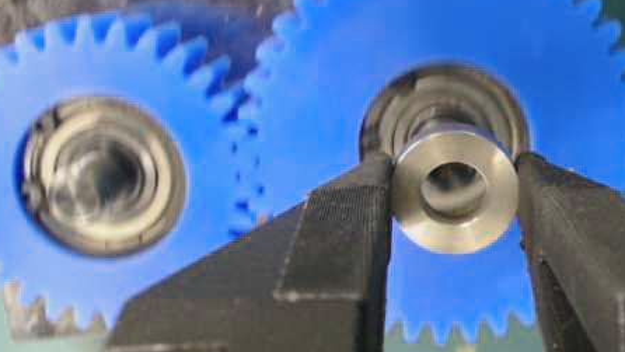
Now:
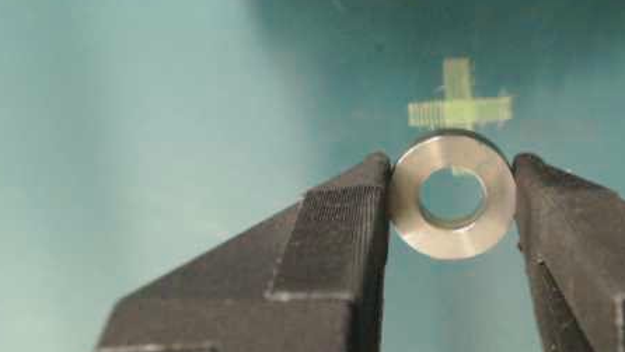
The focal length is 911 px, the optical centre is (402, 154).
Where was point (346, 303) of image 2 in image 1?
on the gripper
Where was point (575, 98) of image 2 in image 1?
out of view
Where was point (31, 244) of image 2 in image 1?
out of view
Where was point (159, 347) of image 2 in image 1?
on the gripper
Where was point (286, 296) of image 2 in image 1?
on the gripper
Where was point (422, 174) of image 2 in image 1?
moved
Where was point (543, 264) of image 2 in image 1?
on the gripper
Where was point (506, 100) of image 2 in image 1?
out of view
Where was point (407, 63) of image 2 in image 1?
out of view
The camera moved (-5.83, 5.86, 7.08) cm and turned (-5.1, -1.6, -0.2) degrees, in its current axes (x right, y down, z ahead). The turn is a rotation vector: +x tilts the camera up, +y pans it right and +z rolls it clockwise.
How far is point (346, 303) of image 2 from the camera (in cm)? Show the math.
Same point in image 1: it moves with the camera, so can't triangulate
Depth by eye ≈ 9.8 cm
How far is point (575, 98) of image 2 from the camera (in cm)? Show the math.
Same point in image 1: out of view, so can't triangulate
Depth by eye ≈ 20.1 cm
